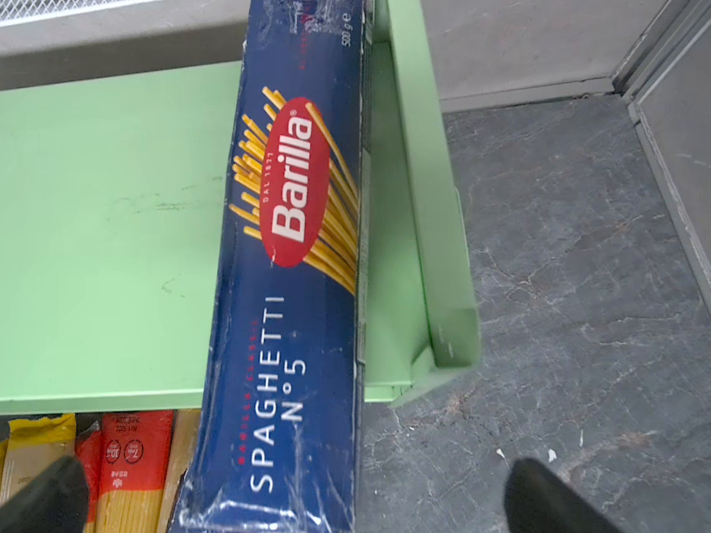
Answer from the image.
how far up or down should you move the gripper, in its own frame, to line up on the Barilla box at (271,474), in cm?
The gripper should go 6.4 centimetres down.

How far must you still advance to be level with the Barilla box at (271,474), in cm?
4.7 centimetres ahead.

